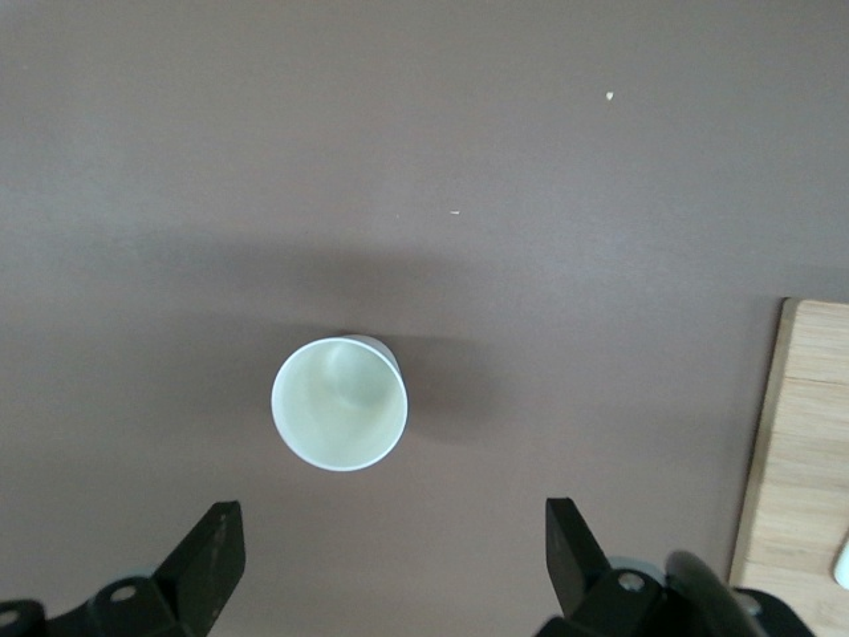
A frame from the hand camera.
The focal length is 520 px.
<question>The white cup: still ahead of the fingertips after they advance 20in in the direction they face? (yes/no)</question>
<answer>no</answer>
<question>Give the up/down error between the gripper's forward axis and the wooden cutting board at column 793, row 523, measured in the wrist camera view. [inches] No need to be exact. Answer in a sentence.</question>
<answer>In the wrist view, the vertical jog that puts the tool tip in line with the wooden cutting board is 4in down.</answer>
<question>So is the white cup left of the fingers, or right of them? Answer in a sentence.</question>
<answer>In this image, the white cup sits on the gripper's left.</answer>
